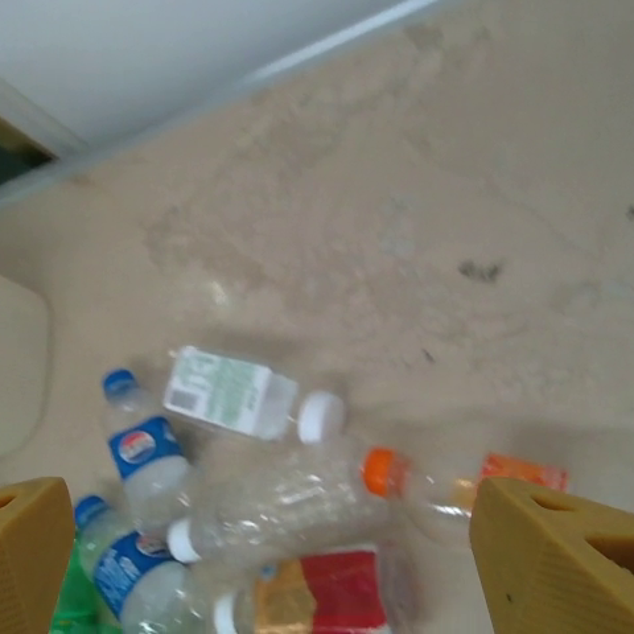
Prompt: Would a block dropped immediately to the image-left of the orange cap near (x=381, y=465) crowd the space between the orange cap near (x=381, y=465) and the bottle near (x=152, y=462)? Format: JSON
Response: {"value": "yes"}

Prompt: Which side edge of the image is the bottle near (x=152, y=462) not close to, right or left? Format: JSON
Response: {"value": "right"}

